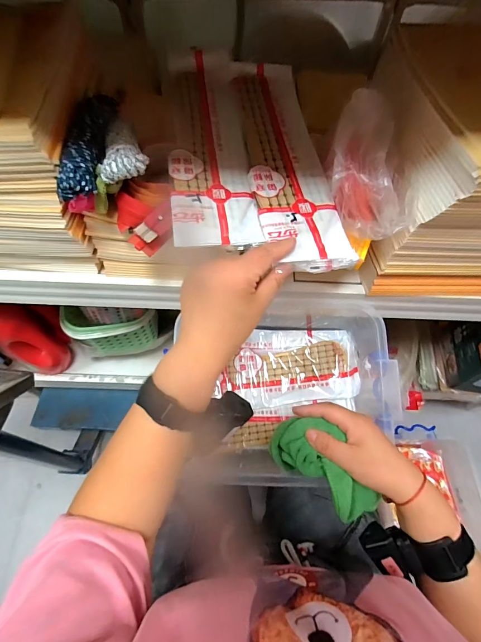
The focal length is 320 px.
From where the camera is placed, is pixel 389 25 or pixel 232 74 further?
pixel 389 25

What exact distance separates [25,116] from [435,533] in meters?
0.561

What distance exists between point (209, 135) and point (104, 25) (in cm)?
43.3

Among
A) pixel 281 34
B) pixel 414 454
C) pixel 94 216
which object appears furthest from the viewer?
pixel 414 454

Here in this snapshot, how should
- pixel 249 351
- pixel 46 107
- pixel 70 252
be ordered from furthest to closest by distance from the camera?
1. pixel 249 351
2. pixel 70 252
3. pixel 46 107

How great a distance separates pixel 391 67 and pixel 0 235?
2.558ft

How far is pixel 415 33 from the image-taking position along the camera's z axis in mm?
637

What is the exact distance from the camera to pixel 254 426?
1.691 feet

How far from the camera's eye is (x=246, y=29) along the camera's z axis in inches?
24.45

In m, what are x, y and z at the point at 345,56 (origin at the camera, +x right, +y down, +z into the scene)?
(0.211, -0.531, 0.648)

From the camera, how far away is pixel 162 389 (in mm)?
292

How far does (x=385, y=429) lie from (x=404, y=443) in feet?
1.892

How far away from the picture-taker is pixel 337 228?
348 mm

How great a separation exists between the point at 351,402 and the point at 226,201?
383 mm

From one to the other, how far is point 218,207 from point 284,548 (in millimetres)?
439

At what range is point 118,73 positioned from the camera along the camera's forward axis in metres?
0.461

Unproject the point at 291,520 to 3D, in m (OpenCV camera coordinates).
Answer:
(0.077, 0.301, 0.488)

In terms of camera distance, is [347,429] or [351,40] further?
[351,40]

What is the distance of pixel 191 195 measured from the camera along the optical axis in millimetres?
340

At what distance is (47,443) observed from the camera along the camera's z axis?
3.132 feet

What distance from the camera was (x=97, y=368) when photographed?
0.867 metres

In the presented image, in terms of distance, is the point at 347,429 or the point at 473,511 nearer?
the point at 347,429

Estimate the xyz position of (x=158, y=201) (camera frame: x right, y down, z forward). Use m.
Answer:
(-0.090, -0.131, 0.354)
